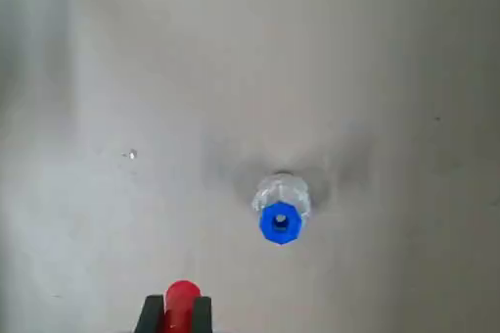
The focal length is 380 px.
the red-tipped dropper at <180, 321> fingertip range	0.6in
